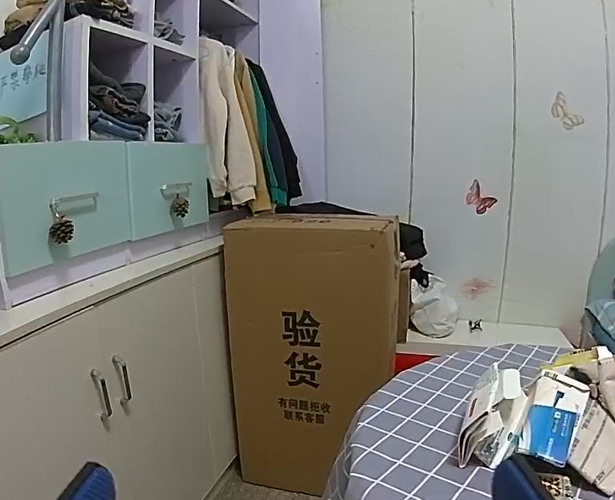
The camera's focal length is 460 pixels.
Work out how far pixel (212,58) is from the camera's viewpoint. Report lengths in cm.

134.3 cm

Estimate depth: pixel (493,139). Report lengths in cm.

167.1 cm

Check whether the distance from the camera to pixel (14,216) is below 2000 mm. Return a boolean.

true

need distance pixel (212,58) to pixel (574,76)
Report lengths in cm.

135.0 cm

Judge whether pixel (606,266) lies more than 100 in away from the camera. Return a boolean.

false

